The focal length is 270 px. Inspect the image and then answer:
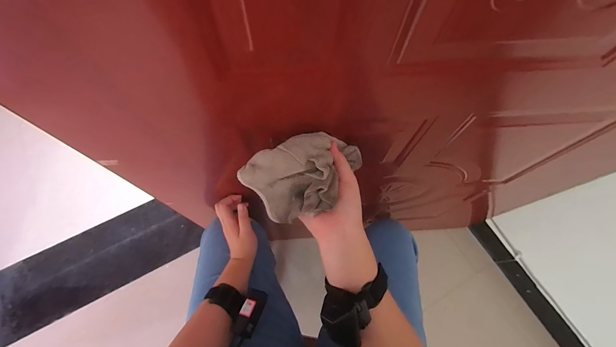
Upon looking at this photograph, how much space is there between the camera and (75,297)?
100.9 cm

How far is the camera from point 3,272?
1.055 meters

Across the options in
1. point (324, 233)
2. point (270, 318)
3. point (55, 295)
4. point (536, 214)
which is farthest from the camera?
point (55, 295)

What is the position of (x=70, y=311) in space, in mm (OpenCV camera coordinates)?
(-863, 501, 992)

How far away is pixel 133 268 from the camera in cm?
102.9

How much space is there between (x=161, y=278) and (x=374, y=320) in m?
0.951

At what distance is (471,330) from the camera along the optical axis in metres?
1.065

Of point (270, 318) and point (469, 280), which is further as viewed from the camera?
point (469, 280)

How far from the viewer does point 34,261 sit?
106.2cm

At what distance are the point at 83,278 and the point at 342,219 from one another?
46.71 inches

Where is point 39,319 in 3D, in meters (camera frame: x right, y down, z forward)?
(-0.964, 0.523, 0.979)

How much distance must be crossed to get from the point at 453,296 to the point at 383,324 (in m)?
0.942

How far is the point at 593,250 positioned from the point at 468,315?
0.485 m

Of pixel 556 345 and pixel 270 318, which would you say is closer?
pixel 270 318

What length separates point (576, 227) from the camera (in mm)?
809

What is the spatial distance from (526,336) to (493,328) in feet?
0.320

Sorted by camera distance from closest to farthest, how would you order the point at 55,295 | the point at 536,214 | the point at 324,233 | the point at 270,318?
the point at 324,233
the point at 270,318
the point at 536,214
the point at 55,295

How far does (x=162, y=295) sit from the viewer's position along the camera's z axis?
1040mm

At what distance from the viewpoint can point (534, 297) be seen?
950 mm

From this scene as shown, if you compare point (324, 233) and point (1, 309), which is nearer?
point (324, 233)

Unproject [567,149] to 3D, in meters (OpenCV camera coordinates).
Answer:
(0.421, -0.039, 0.444)

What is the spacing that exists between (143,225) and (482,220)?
1.321m

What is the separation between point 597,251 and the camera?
76.9cm
